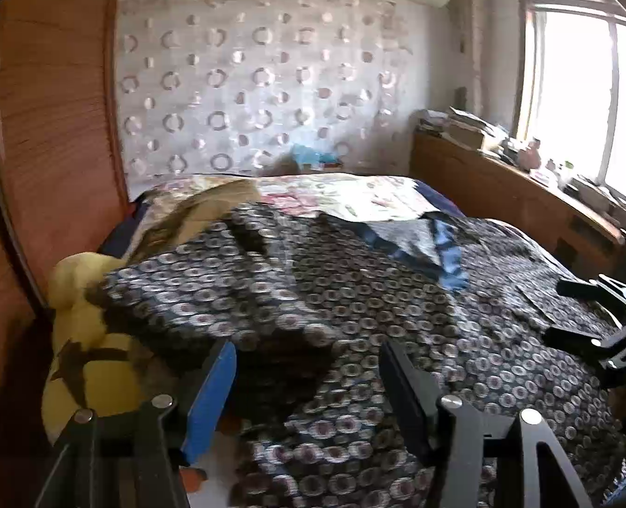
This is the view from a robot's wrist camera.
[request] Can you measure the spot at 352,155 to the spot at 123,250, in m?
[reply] 1.744
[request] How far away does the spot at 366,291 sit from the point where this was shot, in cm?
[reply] 31.5
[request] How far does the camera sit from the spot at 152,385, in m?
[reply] 0.193
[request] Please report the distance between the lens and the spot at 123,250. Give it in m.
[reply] 0.725
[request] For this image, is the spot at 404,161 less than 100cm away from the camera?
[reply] no
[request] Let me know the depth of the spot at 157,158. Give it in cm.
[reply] 171.8
